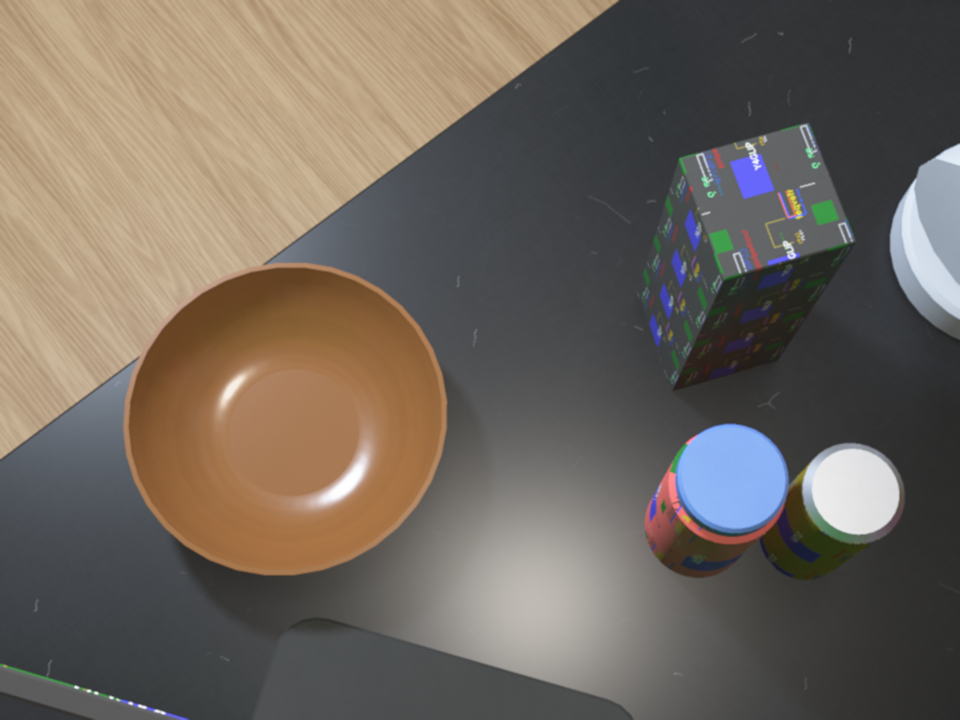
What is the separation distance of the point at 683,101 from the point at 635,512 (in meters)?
0.277

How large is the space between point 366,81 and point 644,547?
110.0cm

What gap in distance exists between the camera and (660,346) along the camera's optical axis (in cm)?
93.1

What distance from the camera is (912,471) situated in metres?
0.922

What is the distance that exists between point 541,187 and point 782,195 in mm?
250

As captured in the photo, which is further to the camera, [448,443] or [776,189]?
[448,443]

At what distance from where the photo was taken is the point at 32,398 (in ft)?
5.769

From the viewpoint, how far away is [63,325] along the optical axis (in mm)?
1784

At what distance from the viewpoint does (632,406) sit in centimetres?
93.3

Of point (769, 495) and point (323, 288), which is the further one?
point (323, 288)

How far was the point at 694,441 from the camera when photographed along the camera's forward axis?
781 mm

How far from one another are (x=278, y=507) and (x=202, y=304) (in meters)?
0.130

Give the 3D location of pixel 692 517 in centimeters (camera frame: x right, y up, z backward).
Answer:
(10.9, -8.1, -77.7)

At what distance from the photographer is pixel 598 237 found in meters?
0.965

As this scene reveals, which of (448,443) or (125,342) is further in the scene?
(125,342)

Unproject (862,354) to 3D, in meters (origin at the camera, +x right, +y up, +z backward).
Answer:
(0.239, 0.003, -0.943)

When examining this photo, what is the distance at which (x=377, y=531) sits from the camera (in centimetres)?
87.2
